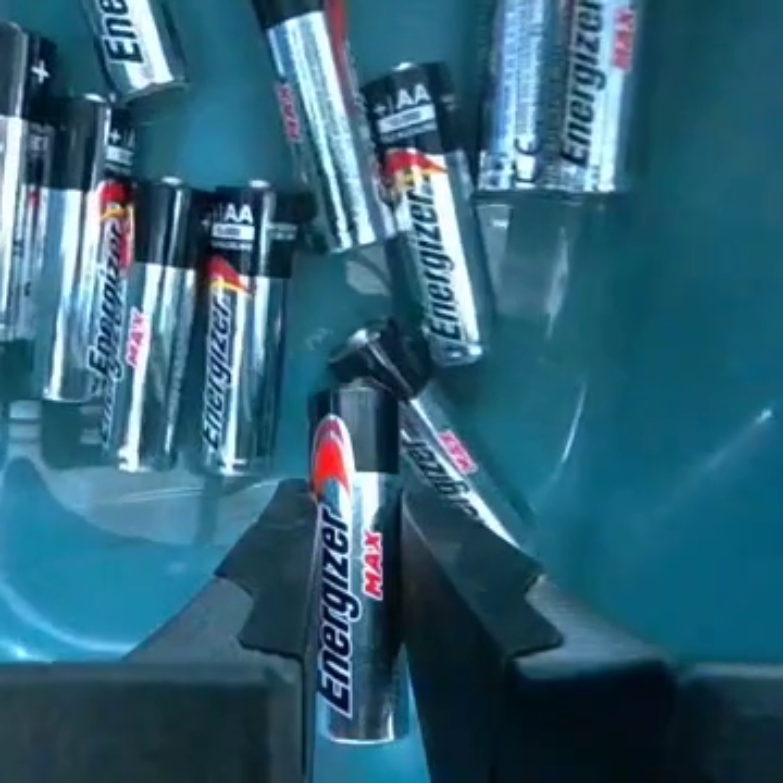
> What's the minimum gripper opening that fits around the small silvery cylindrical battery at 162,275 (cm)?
approximately 1.2 cm
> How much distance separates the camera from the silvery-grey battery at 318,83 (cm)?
approximately 11.4 cm
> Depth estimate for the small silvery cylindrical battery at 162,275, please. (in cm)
approximately 12.0 cm
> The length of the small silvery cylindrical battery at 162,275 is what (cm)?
approximately 5.2 cm
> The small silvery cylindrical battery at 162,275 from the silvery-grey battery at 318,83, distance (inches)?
approximately 1.6 in
